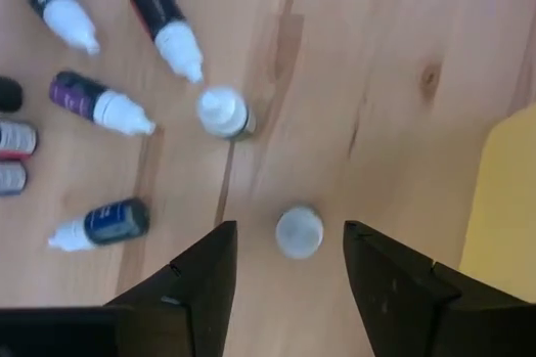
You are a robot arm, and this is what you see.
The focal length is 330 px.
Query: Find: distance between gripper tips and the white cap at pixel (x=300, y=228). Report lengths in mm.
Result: 11 millimeters
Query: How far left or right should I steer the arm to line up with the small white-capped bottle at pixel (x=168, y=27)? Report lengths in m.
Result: left: 0.052 meters
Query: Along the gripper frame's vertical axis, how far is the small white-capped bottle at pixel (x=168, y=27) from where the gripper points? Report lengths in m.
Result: up: 0.068 meters
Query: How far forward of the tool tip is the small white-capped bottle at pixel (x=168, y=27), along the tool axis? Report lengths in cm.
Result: 6.1 centimeters
